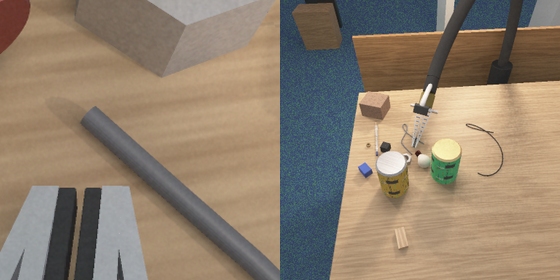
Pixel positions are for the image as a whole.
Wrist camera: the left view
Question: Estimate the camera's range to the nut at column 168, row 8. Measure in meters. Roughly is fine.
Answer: It's 0.12 meters away.

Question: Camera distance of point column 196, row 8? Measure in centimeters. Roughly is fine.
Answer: Roughly 12 centimeters.

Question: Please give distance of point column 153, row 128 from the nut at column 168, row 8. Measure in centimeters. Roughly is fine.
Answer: Straight line: 2 centimeters.

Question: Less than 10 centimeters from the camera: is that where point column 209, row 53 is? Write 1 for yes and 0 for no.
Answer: 0

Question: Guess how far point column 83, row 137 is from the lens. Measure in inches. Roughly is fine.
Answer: It's 5 inches away.

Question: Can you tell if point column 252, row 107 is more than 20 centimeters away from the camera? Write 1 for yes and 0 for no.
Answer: 0

